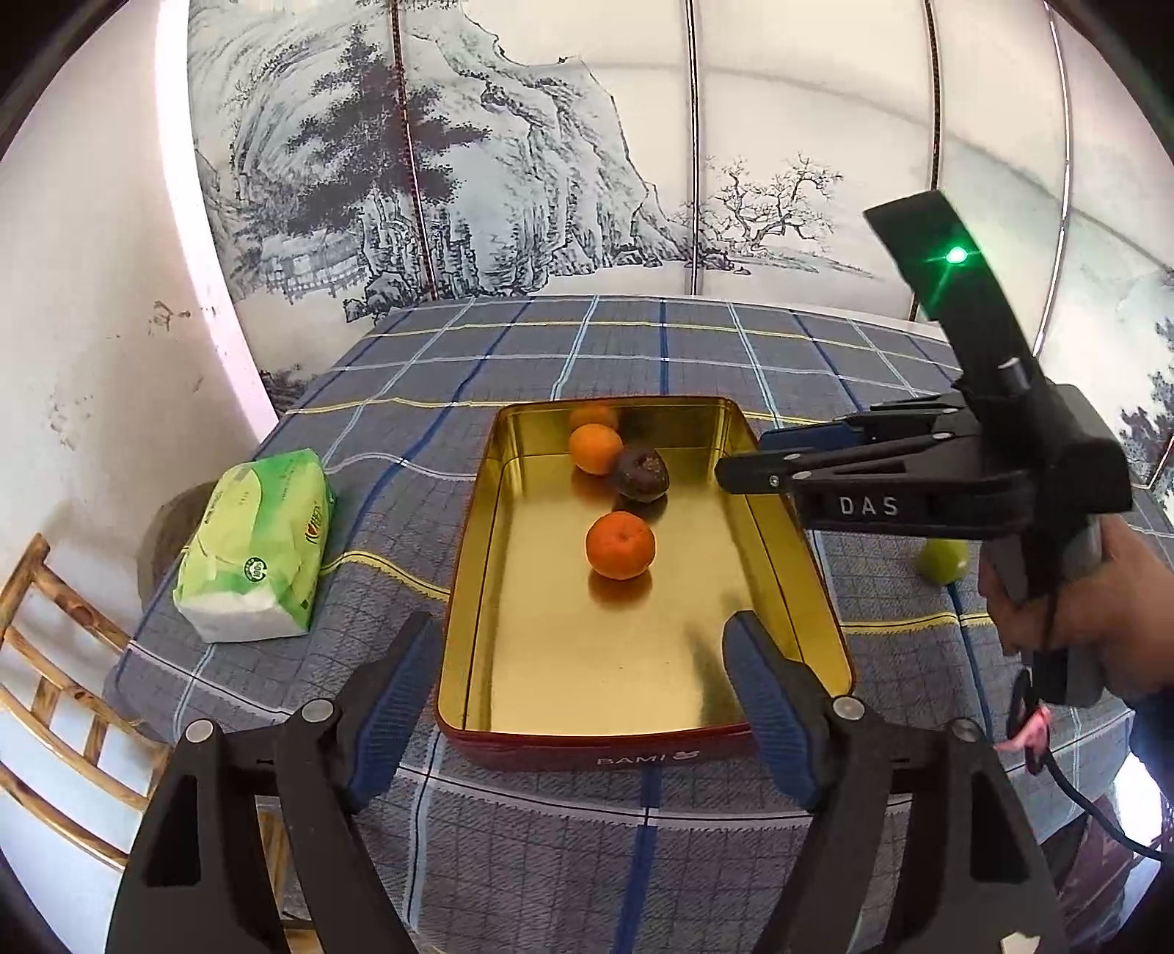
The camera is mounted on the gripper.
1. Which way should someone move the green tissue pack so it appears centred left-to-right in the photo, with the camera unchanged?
right
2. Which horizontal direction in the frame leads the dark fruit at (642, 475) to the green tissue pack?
left
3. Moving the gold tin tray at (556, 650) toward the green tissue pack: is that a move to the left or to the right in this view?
left
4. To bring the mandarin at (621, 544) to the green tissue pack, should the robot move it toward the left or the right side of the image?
left
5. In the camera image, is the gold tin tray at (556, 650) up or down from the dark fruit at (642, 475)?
down
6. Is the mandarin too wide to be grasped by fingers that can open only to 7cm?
nope
